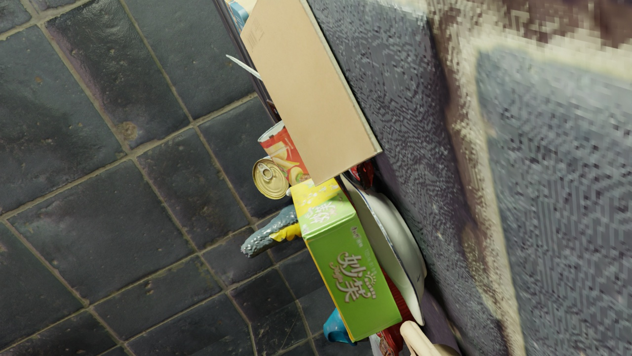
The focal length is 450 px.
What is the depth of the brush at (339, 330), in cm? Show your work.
Edge pixels: (334, 309), (356, 345)
Physical span parallel to the image plane ≈ 7.3 cm
Span in pixels = √((356 - 334)² + (345 - 309)²) = 42 px
Depth = focal length × physical span / span in pixels = 450 × 7.3 / 42 = 78.2 cm
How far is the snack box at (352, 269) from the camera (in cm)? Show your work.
Edge pixels: (306, 180), (378, 332)
Physical span parallel to the image plane ≈ 22.8 cm
Span in pixels = √((378 - 306)² + (332 - 180)²) = 168 px
Depth = focal length × physical span / span in pixels = 450 × 22.8 / 168 = 61.1 cm
